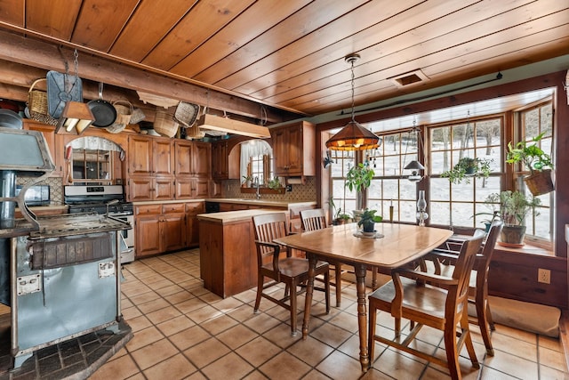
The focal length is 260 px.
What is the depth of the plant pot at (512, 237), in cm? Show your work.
Endpoints: (500, 235), (524, 235)
Real span ≈ 25.0 cm
Span in pixels = 524 - 500 = 24 px
Depth = focal length × real span / span in pixels = 260 × 25.0 / 24 = 270.8 cm
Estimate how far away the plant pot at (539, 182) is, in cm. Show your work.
Endpoints: (526, 184), (552, 180)
Real span ≈ 23.9 cm
Span in pixels = √((552 - 526)² + (184 - 180)²) = 26 px
Depth = focal length × real span / span in pixels = 260 × 23.9 / 26 = 239.0 cm
